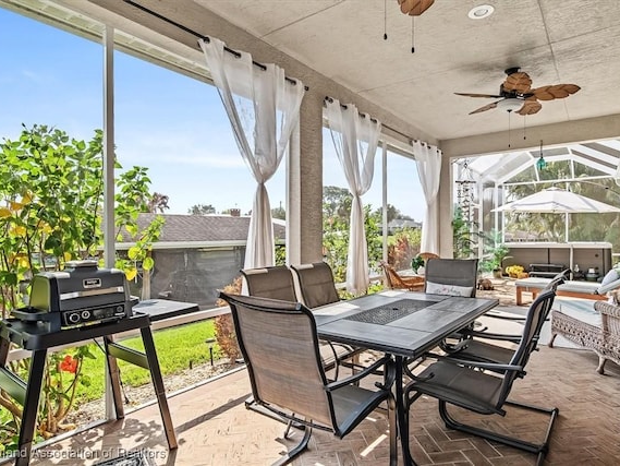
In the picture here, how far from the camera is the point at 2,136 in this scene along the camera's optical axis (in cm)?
226

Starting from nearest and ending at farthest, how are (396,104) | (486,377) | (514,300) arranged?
(486,377) < (396,104) < (514,300)

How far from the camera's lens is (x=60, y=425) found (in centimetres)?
253

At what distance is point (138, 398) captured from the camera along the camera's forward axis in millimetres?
2925

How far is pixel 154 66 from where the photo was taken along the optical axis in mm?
3041

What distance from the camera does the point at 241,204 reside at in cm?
362

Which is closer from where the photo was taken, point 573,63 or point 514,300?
point 573,63

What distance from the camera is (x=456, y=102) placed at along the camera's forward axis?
17.1 feet

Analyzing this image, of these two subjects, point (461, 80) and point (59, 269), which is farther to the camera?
point (461, 80)

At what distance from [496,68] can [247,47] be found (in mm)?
2629

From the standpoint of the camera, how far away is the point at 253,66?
11.0ft

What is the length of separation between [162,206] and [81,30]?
4.16 feet

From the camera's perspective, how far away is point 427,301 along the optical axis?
3.04 m

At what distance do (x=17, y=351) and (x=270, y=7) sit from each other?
9.45 feet

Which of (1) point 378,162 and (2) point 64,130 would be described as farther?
(1) point 378,162

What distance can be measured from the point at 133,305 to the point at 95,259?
633 millimetres

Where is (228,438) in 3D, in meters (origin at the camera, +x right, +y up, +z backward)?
(-0.50, -1.26, -2.41)

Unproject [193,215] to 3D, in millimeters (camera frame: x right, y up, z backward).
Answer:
(-964, 145, -3264)

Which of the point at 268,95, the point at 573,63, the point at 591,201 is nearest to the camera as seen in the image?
the point at 268,95

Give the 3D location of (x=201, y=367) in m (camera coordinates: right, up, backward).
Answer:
(-0.94, -1.16, -3.41)

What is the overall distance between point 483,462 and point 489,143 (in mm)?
5820

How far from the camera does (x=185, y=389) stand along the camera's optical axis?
3.14m

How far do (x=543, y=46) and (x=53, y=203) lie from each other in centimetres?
424
